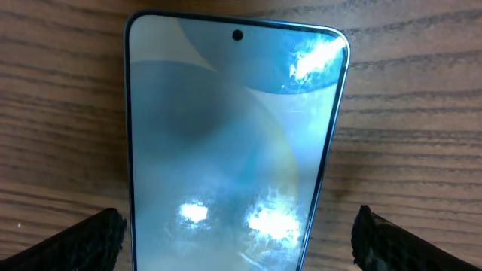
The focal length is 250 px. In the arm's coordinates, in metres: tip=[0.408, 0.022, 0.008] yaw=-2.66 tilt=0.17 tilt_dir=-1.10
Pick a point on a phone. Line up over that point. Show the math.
Phone: pixel (235, 80)
Where the gripper would land: (239, 213)
Offset right in the picture ≈ -0.002 m
Offset up in the picture ≈ 0.054 m
Picture right, in the arm's axes = (cos(yaw), sin(yaw)) = (cos(-2.66), sin(-2.66)) = (-0.886, -0.463)
Picture up, in the arm's axes = (-sin(yaw), cos(yaw)) = (0.463, -0.886)
Move = offset right · picture right + offset up · picture up = -0.002 · (-0.886, -0.463) + 0.054 · (0.463, -0.886) = (0.027, -0.047) m
Target = tip + move = (0.408, 0.022) + (0.027, -0.047) = (0.435, -0.025) m
Length of the move = √(0.027² + (-0.047)²) = 0.054 m
Lined up already (within 0.02 m)? 0.054 ≥ 0.02, so no
